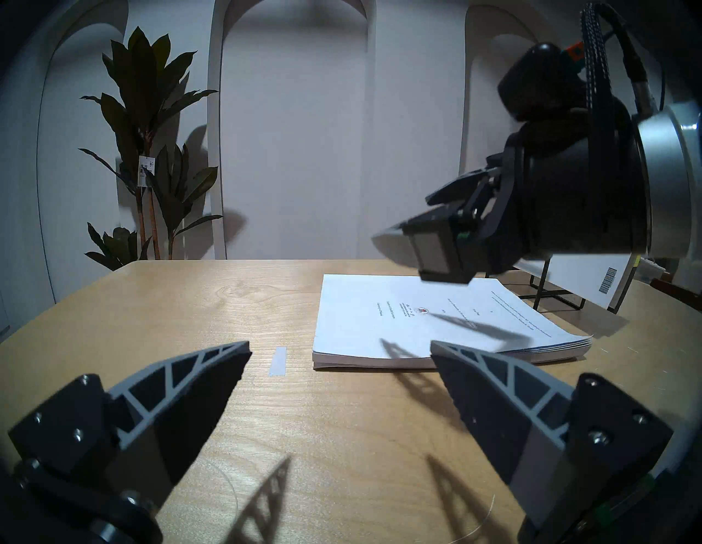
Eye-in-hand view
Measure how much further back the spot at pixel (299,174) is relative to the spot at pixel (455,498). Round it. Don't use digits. one hundred thirty-three centimetres
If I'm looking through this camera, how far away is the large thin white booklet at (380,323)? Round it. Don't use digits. thirty centimetres
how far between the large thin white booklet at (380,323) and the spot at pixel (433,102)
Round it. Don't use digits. one hundred forty centimetres
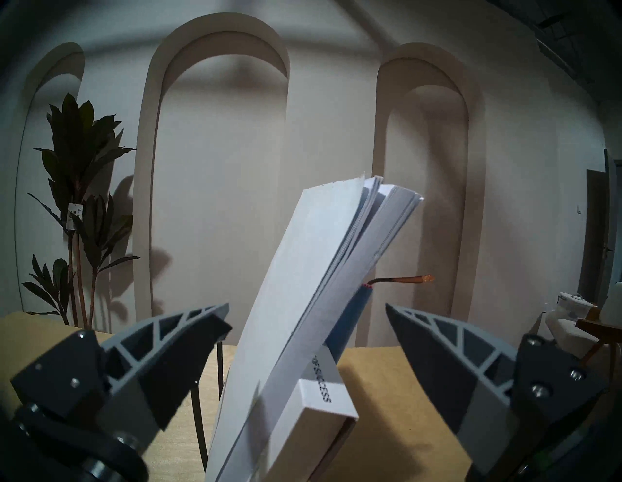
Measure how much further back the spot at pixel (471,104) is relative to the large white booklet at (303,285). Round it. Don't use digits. one hundred thirty-one centimetres
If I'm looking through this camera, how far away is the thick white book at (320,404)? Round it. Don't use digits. eleven centimetres
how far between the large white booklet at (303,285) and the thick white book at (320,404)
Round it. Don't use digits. six centimetres
